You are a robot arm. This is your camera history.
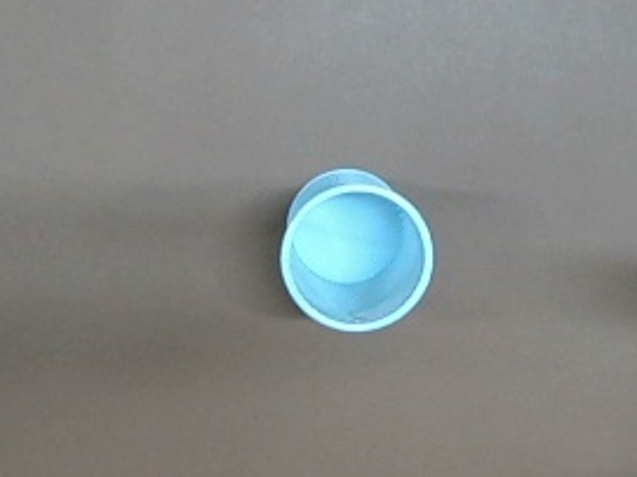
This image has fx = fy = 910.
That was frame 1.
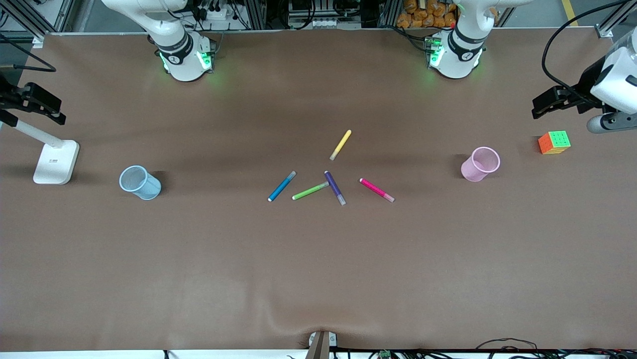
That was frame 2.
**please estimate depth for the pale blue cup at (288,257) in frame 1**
~54.2 centimeters

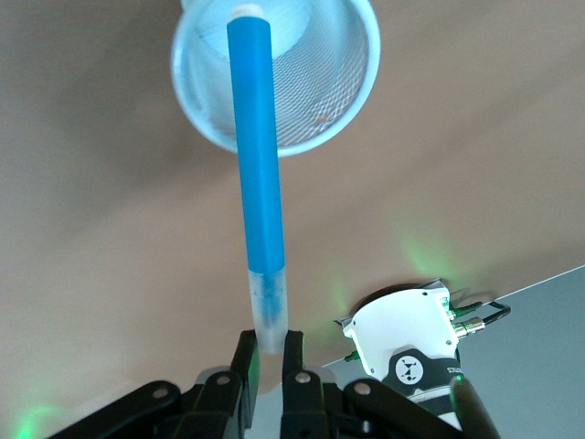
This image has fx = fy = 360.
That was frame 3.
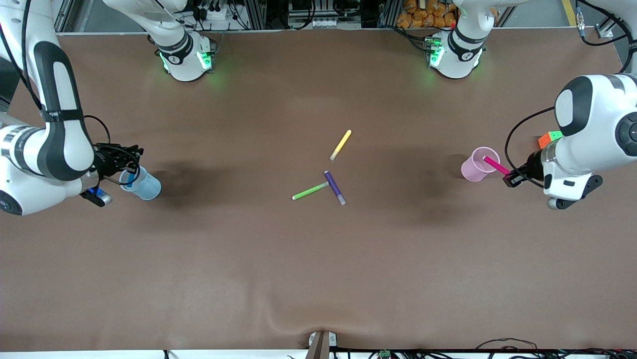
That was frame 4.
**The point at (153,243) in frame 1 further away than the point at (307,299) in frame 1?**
yes

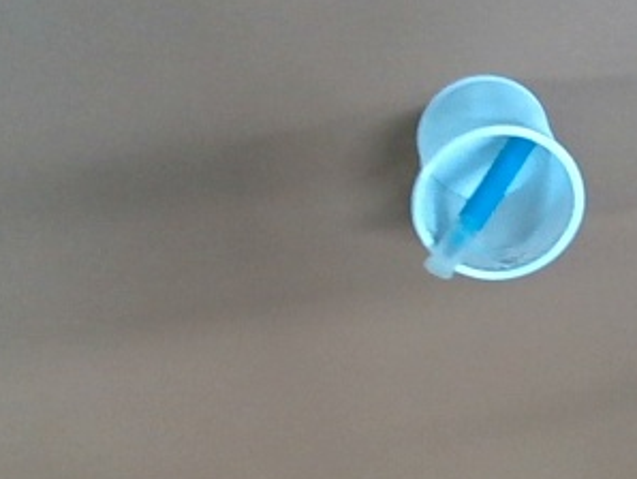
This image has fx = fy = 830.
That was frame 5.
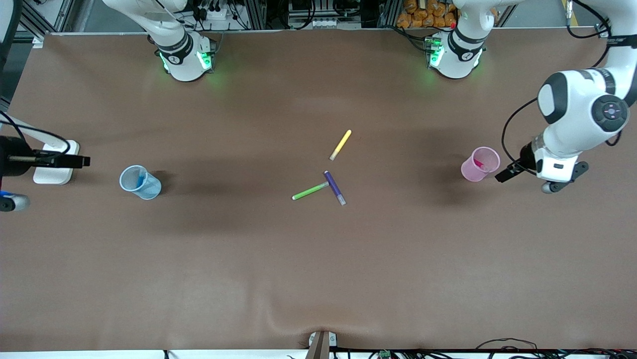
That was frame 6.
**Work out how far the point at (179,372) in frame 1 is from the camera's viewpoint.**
~65.0 centimeters

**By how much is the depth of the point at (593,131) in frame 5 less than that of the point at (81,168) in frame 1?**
11.7 centimeters

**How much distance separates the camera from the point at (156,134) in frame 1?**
~62.0 centimeters

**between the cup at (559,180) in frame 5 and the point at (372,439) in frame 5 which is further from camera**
the point at (372,439) in frame 5

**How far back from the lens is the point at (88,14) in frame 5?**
~50.9 centimeters

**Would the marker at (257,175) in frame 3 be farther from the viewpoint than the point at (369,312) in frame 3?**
no

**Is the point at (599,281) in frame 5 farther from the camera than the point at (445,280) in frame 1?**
no

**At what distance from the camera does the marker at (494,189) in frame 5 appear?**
~46.4 centimeters

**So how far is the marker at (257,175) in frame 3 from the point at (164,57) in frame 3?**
~15.7 centimeters

